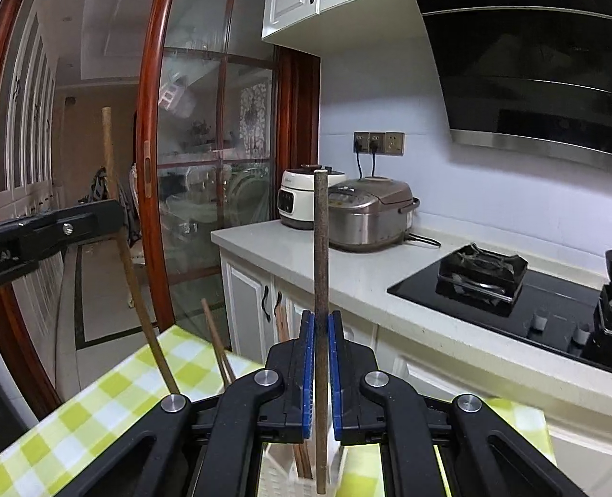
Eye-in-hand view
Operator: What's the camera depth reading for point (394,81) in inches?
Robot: Depth: 41.3 inches.
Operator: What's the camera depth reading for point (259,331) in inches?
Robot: Depth: 41.9 inches.
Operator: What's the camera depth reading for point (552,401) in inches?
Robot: Depth: 13.0 inches.
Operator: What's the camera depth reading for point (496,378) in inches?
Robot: Depth: 16.4 inches.
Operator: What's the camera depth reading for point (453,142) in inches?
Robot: Depth: 37.0 inches.
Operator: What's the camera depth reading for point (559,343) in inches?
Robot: Depth: 15.1 inches.
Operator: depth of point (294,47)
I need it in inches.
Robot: Roughly 46.2 inches from the viewpoint.
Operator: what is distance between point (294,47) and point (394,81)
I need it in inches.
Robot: Roughly 20.2 inches in a straight line.
